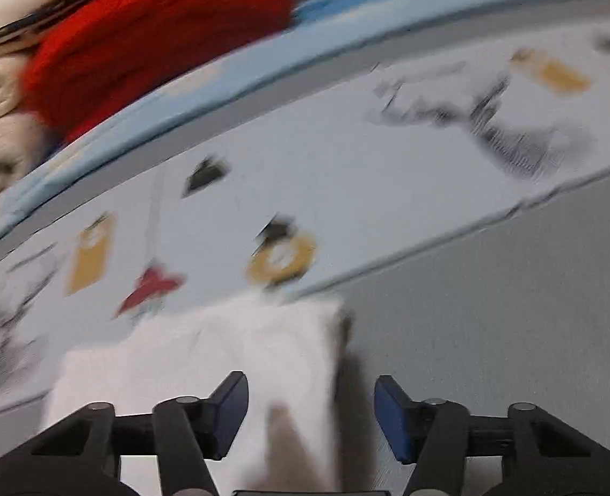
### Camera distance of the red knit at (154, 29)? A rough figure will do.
0.66 metres.

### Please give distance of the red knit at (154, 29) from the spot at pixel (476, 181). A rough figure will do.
0.66 metres.

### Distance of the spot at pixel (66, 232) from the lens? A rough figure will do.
0.53 metres.

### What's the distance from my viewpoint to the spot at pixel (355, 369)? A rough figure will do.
0.25 metres.

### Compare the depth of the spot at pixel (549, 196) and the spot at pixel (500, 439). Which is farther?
The spot at pixel (549, 196).

